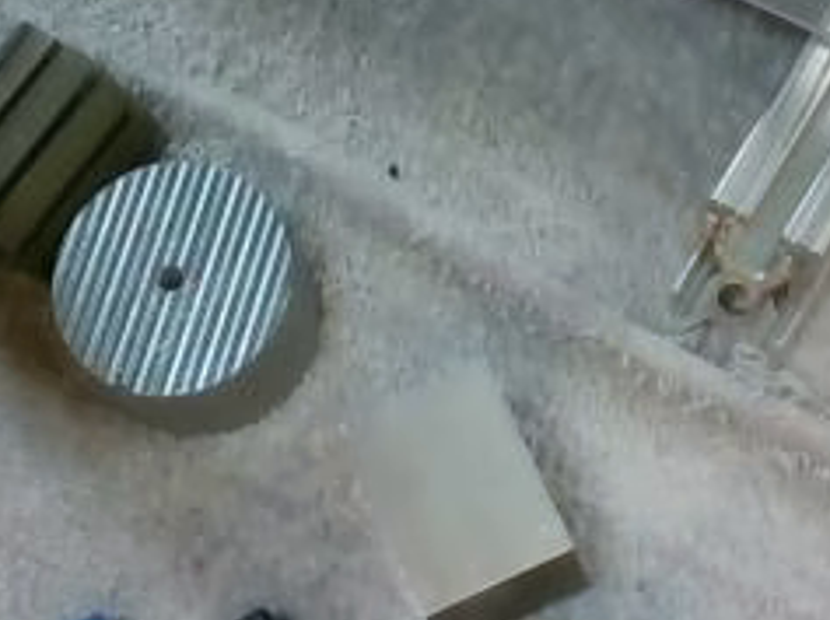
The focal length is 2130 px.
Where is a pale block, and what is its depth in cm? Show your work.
Location: (457, 495)
Edges: (404, 390), (514, 617)
Size in pixels = √((514 − 404)² + (617 − 390)²) = 252 px
Physical size ≈ 4.6 cm
Depth = focal length × physical size ÷ size in pixels = 2130 × 4.6 ÷ 252 = 38.9 cm
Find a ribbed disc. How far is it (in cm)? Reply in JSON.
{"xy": [183, 285], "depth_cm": 41.8}
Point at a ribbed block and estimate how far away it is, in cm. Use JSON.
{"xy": [40, 148], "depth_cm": 43.0}
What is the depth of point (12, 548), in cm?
43.5
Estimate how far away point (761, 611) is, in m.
0.404
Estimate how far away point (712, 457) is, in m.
0.415
